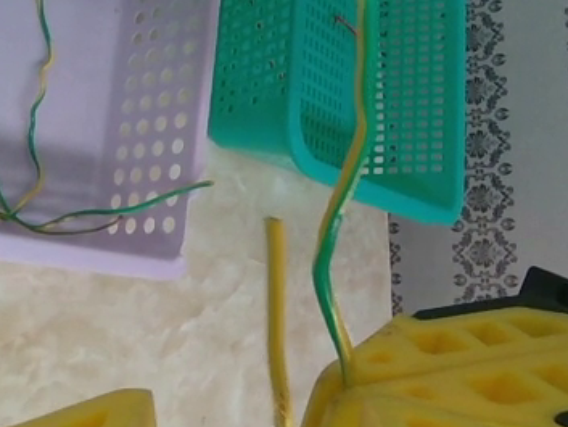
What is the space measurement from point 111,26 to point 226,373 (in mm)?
256

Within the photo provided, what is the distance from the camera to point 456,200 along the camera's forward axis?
0.559 m

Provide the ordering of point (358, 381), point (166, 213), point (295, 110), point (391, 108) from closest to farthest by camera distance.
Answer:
point (358, 381) < point (166, 213) < point (295, 110) < point (391, 108)

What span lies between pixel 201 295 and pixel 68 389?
120 millimetres

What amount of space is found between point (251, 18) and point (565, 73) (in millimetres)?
381

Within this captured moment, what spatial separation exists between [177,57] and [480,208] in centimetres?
45.1

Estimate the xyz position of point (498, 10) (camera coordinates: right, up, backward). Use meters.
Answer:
(0.233, 0.221, -0.692)

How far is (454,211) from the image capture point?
55.4cm

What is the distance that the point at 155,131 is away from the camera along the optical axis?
353mm

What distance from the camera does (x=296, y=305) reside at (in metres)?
0.539

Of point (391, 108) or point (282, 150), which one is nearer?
point (282, 150)

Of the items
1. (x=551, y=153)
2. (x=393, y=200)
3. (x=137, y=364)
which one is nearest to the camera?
(x=137, y=364)

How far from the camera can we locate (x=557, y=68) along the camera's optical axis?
0.656m

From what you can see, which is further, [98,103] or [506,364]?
[98,103]

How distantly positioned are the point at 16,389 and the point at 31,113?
5.90 inches

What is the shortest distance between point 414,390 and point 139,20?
0.334 meters

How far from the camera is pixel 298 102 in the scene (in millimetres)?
375

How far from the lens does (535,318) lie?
0.444ft

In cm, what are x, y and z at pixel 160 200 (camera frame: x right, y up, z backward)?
(-6.6, 0.7, -33.4)

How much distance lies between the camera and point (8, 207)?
1.096 feet

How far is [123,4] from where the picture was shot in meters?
0.396

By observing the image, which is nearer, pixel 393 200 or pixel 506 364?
pixel 506 364

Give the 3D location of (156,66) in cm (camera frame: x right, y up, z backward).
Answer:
(-7.4, 8.5, -36.4)
